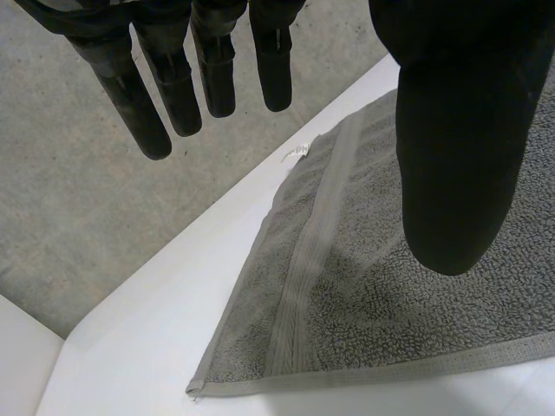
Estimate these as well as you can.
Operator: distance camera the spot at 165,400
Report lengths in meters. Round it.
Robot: It's about 0.26 m away.
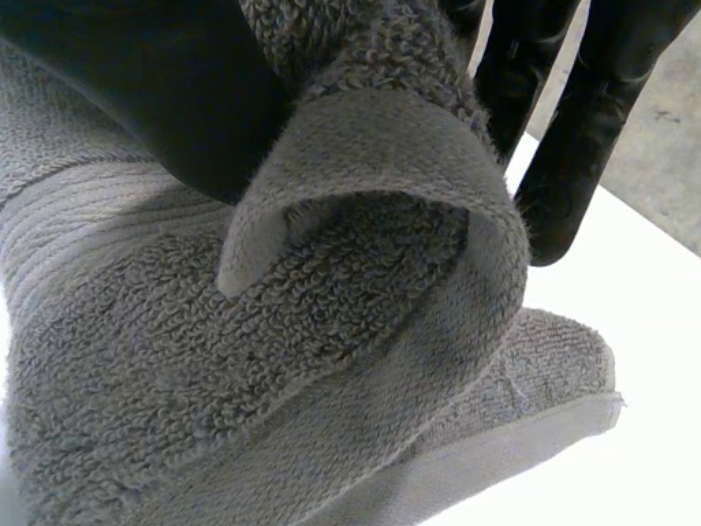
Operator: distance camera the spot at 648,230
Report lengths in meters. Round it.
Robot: It's about 0.62 m away.
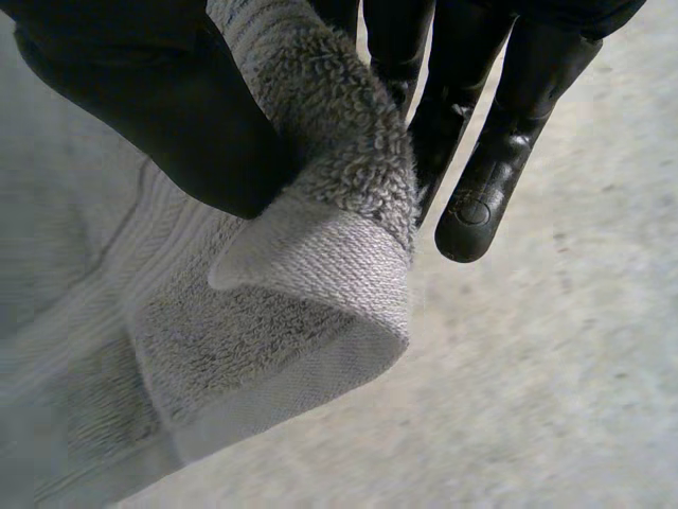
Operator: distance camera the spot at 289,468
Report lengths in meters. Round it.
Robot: It's about 0.57 m away.
